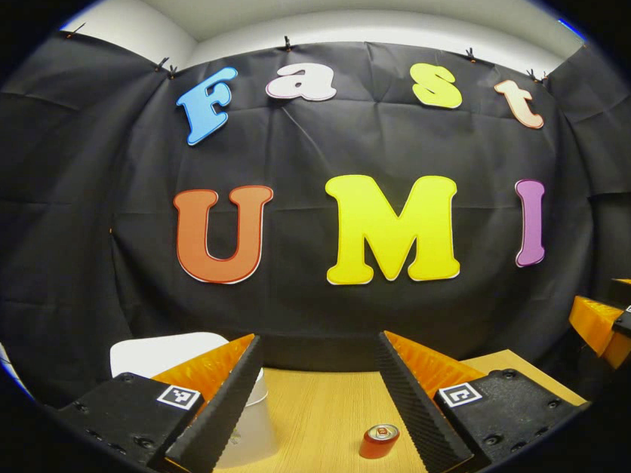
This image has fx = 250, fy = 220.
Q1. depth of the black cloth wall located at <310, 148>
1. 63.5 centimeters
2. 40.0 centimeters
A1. 1.

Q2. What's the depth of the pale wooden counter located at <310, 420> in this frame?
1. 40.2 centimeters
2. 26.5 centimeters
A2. 1.

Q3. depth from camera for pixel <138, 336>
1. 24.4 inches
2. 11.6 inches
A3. 1.

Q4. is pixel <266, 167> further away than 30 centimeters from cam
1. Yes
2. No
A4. 1.

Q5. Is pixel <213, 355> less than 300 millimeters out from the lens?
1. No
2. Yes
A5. 2.

